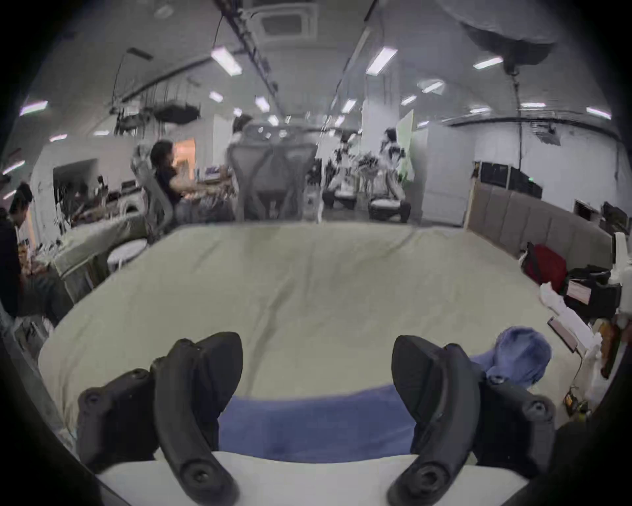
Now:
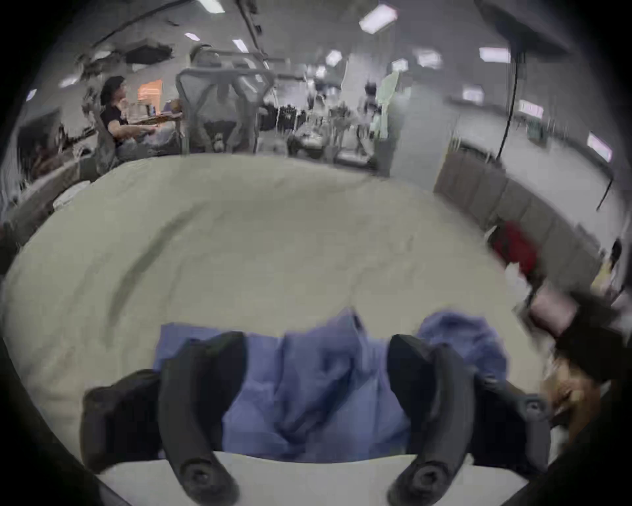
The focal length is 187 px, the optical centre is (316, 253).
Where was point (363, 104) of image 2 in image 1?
[386, 149]
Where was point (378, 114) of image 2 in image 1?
[402, 157]
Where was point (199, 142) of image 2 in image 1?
[253, 210]
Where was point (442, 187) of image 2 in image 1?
[473, 223]
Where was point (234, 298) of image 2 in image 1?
[348, 356]
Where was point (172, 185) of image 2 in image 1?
[252, 260]
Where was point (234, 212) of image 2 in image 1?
[320, 287]
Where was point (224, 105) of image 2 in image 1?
[275, 176]
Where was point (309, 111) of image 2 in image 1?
[338, 163]
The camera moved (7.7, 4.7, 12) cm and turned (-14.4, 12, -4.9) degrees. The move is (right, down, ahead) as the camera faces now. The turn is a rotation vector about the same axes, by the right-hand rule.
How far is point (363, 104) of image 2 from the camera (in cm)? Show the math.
Same point in image 1: (386, 149)
Lens distortion: too large to triangulate
Depth by eye ~ 211.2 cm
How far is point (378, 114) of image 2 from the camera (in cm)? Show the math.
Same point in image 1: (402, 157)
Lens distortion: too large to triangulate
Depth by eye ~ 221.4 cm
